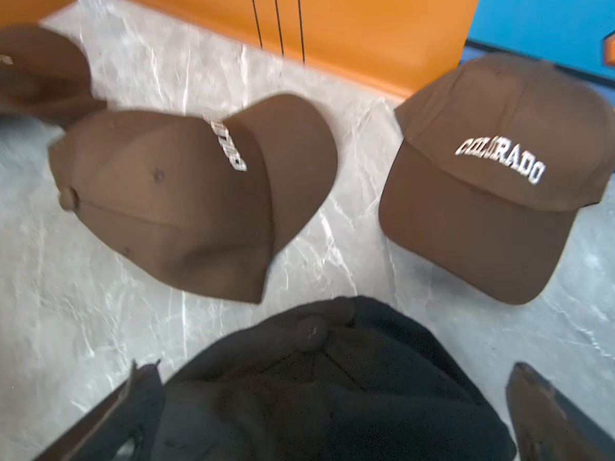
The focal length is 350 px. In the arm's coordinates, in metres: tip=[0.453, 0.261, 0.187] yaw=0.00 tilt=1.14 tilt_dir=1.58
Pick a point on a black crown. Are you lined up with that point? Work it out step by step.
Black crown: at (333, 418)
Spot straight below the gripper: (336, 391)
Gap right in the image ≈ -0.001 m
Gap up in the image ≈ -0.007 m
Image right, in the arm's axes = (cos(yaw), sin(yaw)) = (cos(0.00), sin(0.00)) = (1.000, 0.000)
Image up, in the arm's axes = (-sin(yaw), cos(yaw)) = (0.000, 1.000)
Move = gap right × image right + gap up × image up = -0.001 × (1.000, 0.000) + (-0.007) × (0.000, 1.000) = (-0.001, -0.007) m
New position = tip + move = (0.453, 0.261) + (-0.001, -0.007) = (0.452, 0.254) m
Distance to move = √((-0.001)² + (-0.007)²) = 0.007 m
Lined up (within 0.02 m)? 0.007 < 0.02, so yes
